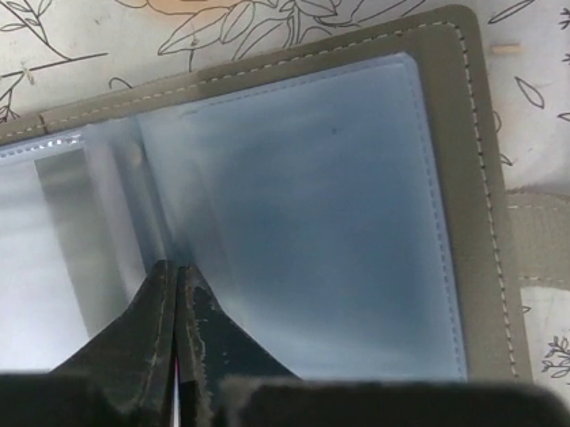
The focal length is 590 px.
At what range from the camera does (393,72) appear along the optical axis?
0.131m

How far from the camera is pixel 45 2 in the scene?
0.453 feet

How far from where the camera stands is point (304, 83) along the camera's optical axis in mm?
134

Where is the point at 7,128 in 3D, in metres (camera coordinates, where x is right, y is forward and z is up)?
(-0.075, 0.149, 0.023)

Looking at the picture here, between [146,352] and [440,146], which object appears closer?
[146,352]

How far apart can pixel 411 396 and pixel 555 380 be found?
0.126m

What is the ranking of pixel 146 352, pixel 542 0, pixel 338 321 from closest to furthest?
pixel 146 352, pixel 542 0, pixel 338 321

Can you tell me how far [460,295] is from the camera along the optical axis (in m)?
0.142

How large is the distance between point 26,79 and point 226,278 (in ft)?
0.241

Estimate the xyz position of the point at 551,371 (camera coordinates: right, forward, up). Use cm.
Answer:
(5.9, 14.6, -3.6)

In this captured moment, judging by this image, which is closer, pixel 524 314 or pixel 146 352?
pixel 146 352

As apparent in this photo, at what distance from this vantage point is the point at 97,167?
14.5cm

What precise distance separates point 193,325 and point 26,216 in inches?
3.03

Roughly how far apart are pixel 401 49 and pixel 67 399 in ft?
0.377

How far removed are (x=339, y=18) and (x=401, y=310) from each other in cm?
6.8

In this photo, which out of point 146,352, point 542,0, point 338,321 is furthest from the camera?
point 338,321

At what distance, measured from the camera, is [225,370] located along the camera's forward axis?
81 millimetres

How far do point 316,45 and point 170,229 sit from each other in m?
0.056

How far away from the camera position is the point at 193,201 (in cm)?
14.4

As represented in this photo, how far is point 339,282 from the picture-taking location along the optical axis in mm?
144

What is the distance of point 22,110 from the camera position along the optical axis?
14.7 cm

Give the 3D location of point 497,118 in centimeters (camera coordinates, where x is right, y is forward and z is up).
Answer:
(4.3, 13.2, 2.0)

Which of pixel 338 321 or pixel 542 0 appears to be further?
pixel 338 321
